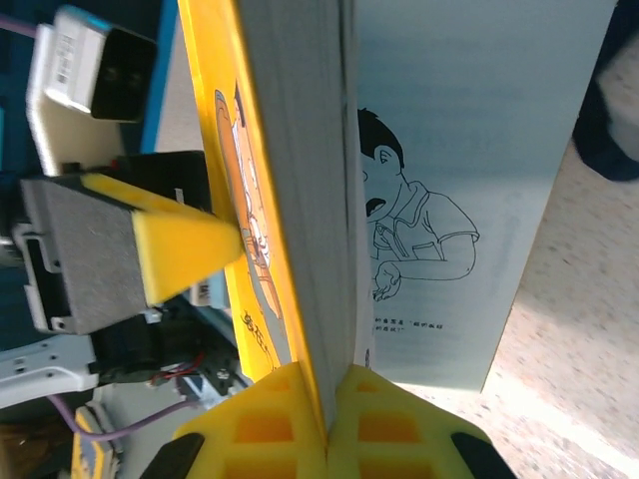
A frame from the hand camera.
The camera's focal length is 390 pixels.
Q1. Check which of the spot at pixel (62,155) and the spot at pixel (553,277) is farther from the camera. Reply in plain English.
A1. I think the spot at pixel (553,277).

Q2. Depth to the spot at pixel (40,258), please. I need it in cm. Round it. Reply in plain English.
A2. Somewhere near 15 cm.

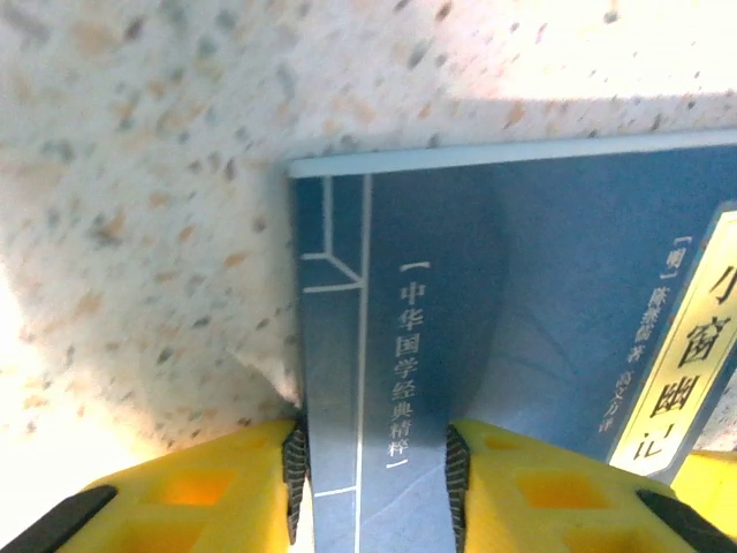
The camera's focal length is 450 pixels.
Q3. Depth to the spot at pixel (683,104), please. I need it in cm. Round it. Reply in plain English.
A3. Somewhere near 9 cm.

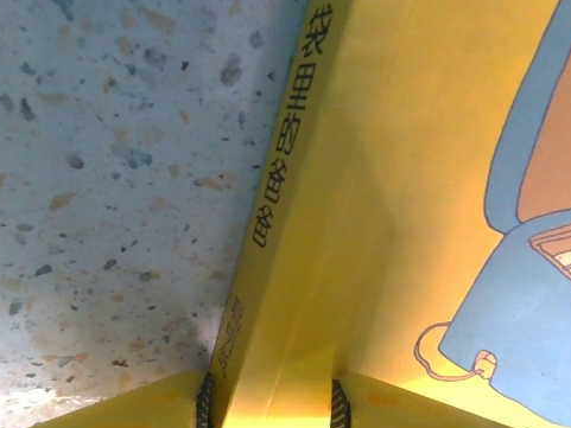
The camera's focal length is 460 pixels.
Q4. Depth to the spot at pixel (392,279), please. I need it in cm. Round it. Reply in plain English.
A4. Somewhere near 8 cm.

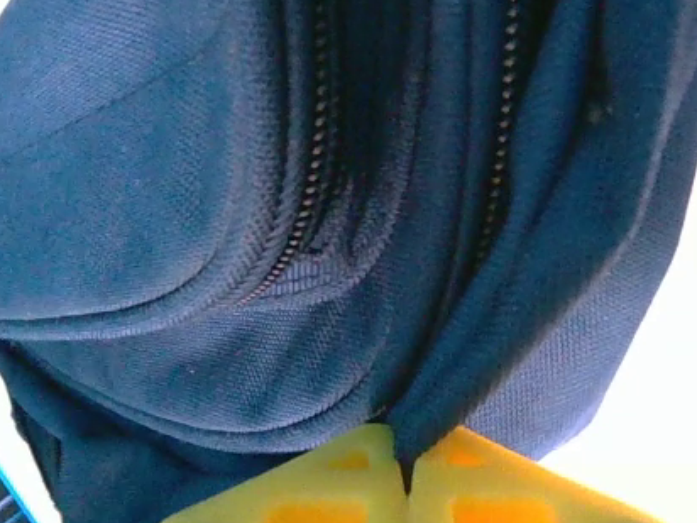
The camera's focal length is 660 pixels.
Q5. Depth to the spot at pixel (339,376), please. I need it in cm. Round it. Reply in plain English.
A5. Somewhere near 13 cm.

